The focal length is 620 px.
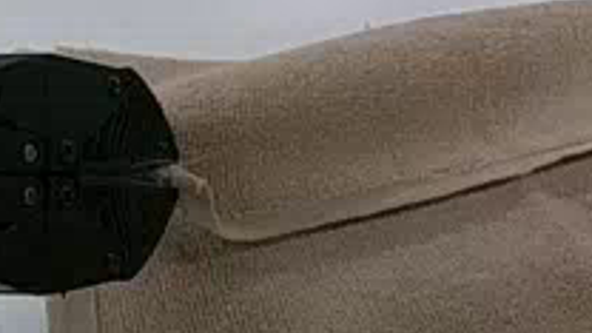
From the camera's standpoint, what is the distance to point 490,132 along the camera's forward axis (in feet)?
0.922

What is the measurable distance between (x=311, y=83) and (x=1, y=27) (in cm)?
19.0

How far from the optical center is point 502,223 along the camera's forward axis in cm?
25.3

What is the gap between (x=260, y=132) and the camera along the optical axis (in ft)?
0.822

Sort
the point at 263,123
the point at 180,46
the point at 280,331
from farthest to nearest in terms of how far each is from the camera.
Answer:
the point at 180,46
the point at 263,123
the point at 280,331

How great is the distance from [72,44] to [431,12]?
0.202 m

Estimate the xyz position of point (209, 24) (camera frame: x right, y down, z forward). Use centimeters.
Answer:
(-4.7, -8.0, 35.6)

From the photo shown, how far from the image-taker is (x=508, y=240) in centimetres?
24.5

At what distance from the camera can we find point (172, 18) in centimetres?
35.8

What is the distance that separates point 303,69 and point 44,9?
0.181 meters

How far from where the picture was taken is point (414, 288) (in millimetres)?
229

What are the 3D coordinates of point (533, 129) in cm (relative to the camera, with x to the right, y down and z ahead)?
(11.4, -1.8, 28.4)

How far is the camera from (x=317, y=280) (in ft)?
0.765

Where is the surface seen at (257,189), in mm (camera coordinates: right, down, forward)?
(-14, 9, 252)

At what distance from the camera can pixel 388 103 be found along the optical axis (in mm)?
265

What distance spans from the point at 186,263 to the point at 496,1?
263mm

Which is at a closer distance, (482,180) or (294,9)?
(482,180)

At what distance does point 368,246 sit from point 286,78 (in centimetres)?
7.6

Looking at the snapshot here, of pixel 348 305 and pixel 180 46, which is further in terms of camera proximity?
pixel 180 46

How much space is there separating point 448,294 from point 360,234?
4.4 centimetres

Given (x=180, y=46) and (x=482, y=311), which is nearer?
(x=482, y=311)

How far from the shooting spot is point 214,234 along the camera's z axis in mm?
247

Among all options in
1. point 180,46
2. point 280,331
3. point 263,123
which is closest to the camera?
point 280,331
